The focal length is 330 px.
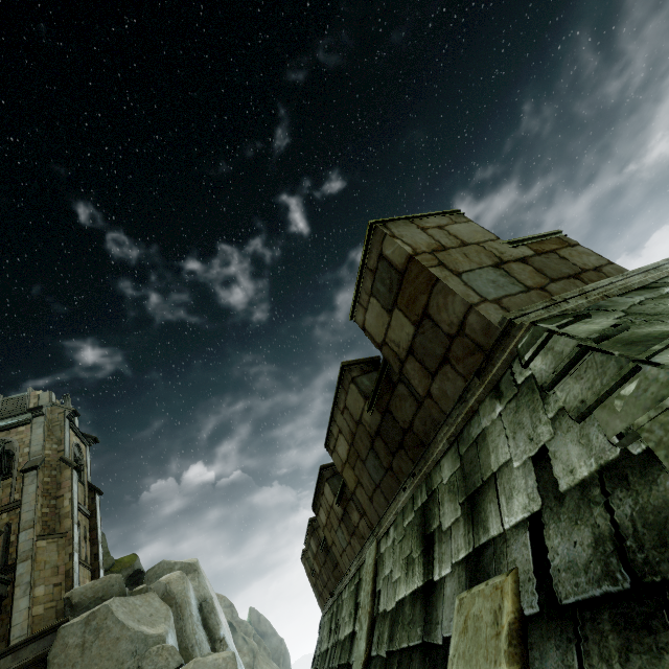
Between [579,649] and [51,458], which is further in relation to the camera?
[51,458]

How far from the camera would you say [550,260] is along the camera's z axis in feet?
11.3

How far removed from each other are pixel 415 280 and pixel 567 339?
1644 mm

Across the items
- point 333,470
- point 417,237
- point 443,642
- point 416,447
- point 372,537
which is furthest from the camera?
point 333,470

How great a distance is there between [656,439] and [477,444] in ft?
4.85

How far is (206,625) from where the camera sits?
2158 centimetres

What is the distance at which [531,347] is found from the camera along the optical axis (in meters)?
1.93

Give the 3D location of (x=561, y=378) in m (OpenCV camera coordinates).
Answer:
(1.15, 0.23, 1.70)

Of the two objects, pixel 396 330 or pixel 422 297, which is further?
pixel 396 330

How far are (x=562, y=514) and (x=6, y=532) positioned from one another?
92.8ft

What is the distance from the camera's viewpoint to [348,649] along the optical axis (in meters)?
5.63

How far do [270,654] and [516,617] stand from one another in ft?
274

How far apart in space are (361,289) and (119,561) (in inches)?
1296

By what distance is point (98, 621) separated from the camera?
15781 millimetres

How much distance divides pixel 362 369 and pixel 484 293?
266cm

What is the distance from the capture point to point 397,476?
4.54 m

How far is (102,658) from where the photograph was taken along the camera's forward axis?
48.9 feet

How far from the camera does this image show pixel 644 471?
3.88 feet

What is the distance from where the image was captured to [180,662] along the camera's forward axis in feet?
50.2

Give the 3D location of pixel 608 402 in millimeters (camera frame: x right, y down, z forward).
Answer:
(1136, 283, 1385)

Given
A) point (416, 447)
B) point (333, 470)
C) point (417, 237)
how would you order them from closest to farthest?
1. point (417, 237)
2. point (416, 447)
3. point (333, 470)

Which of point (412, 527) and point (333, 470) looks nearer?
point (412, 527)

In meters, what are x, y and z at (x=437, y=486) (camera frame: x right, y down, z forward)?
(0.97, 1.43, 3.14)
